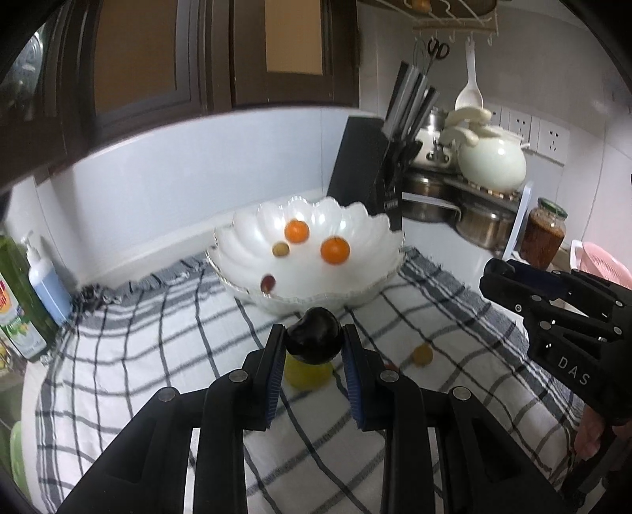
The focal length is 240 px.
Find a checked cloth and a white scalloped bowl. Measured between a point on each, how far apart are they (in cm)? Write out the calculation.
Checked cloth: pixel (172, 327), depth ≈ 28.9 cm
White scalloped bowl: pixel (240, 256), depth ≈ 38.1 cm
Offset in the image plane ≈ 12.8 cm
Depth offset = 38.1 - 28.9 = 9.2 cm
Total distance = sqrt(offset in the image plane^2 + depth offset^2) = sqrt(12.8^2 + 9.2^2) = 15.8 cm
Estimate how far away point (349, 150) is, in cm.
41.2
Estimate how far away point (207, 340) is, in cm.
27.5
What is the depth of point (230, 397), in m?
0.06
